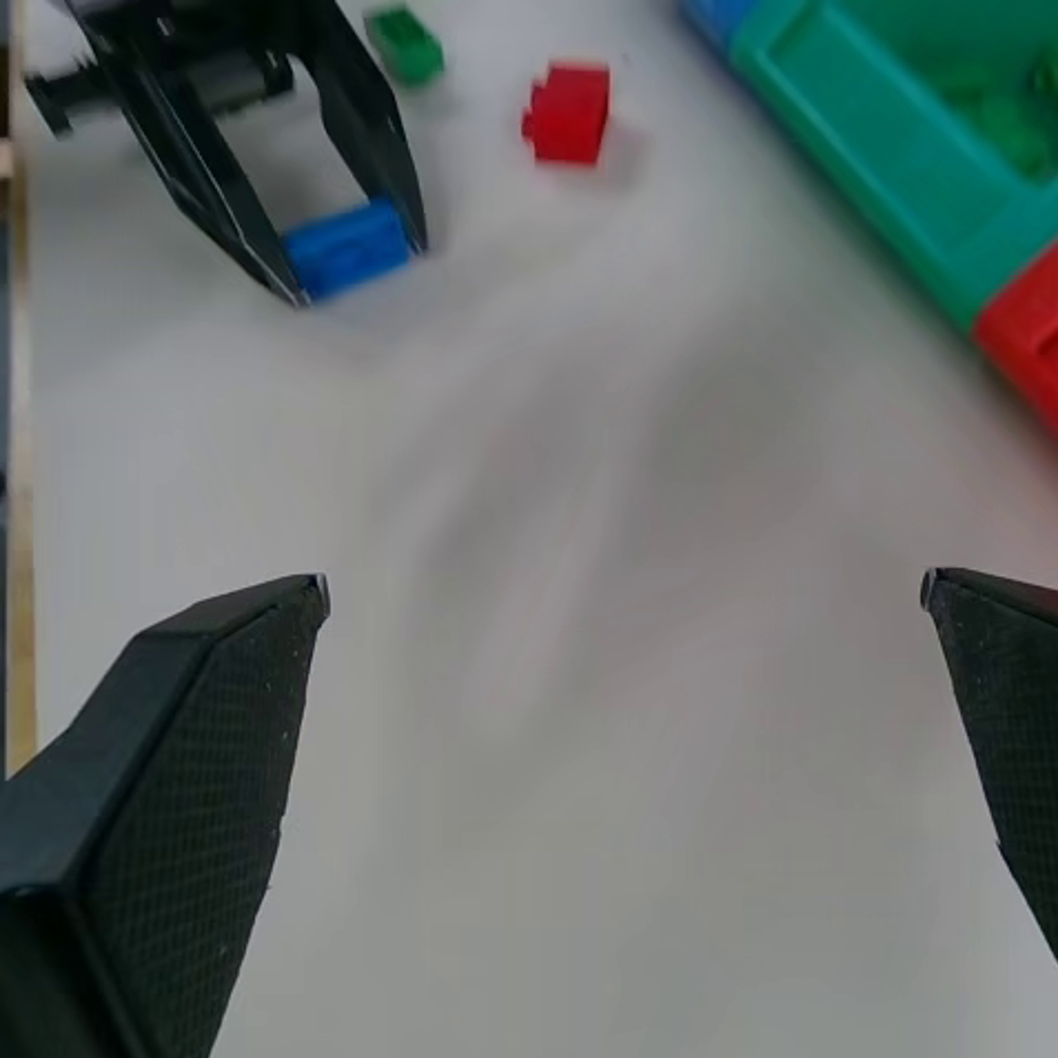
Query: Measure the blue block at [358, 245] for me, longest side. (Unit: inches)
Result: 1.2
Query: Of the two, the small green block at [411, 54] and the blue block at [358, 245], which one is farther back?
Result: small green block
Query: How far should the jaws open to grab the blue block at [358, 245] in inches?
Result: 0.7
